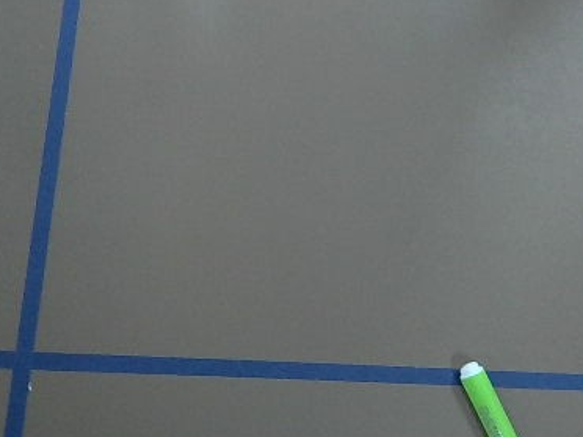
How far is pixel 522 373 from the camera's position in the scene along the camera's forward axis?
45.2 cm

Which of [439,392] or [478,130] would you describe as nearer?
[439,392]

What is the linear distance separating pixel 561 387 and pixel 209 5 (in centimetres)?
33.4

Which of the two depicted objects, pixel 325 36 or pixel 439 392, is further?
pixel 325 36

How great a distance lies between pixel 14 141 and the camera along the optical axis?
44.9 centimetres

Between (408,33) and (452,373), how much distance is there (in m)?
0.225

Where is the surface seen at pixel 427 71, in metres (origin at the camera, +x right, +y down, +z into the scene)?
(0.091, -0.099, 0.482)

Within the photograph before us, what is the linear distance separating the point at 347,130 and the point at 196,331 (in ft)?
0.518

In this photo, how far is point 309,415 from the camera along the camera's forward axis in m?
0.436

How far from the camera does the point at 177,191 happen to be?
45.3 centimetres

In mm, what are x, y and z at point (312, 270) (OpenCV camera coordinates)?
(13, 32, 451)

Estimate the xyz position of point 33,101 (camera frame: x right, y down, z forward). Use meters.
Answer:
(-0.158, -0.073, 0.454)

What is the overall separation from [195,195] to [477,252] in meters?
0.183

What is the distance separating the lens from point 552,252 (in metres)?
0.468

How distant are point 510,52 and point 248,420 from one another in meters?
0.297

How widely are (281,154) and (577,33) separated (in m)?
0.228

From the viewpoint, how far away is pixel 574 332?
1.508ft

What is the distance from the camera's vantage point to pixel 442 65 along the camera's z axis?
48.4 centimetres

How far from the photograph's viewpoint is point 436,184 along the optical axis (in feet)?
1.538

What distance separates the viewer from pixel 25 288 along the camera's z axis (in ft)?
1.424
